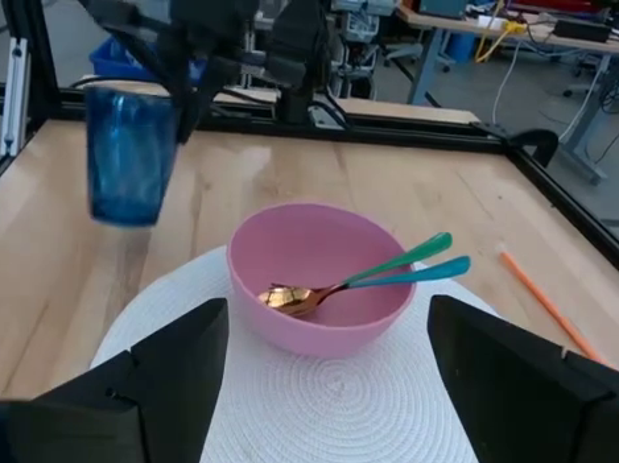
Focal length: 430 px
### Which way should the camera pan to push the faceted blue plastic cup out of the frame as quickly as possible: right or left?
right

### Would a small pan to the right move the faceted blue plastic cup closer to the edge of the picture?
yes

